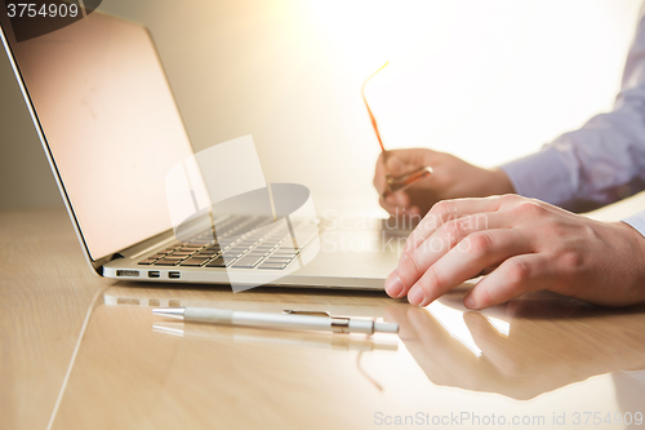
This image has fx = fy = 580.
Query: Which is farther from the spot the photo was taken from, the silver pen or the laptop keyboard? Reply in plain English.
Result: Probably the laptop keyboard.
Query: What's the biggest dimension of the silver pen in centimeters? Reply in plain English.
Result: It comes to about 12.5 cm.
